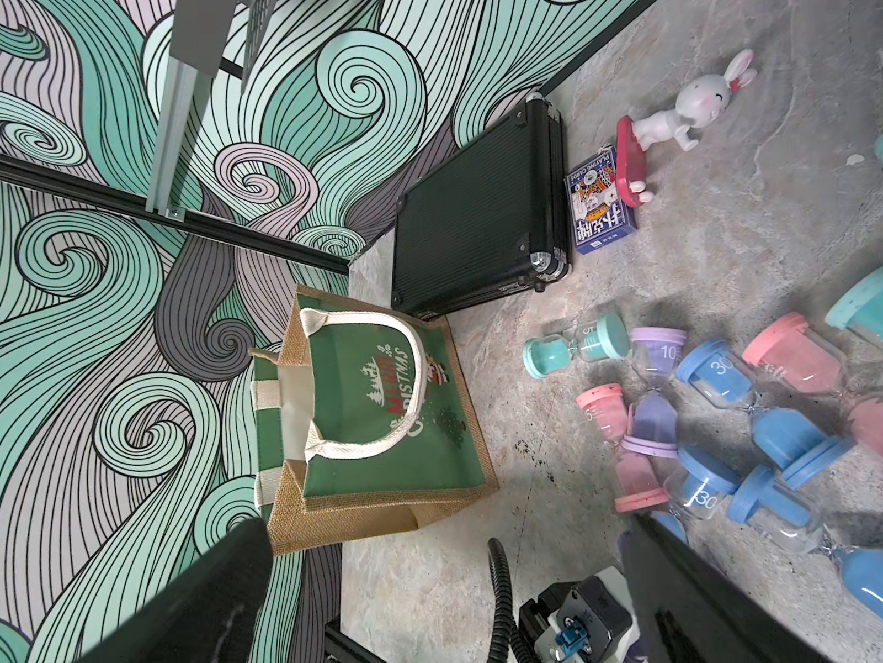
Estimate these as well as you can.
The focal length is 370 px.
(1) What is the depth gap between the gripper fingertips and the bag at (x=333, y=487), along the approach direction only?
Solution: Around 19.1cm to go.
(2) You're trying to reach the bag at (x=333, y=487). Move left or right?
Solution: Looks like left.
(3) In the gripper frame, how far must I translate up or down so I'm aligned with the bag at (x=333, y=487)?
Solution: Go 19.8cm down.
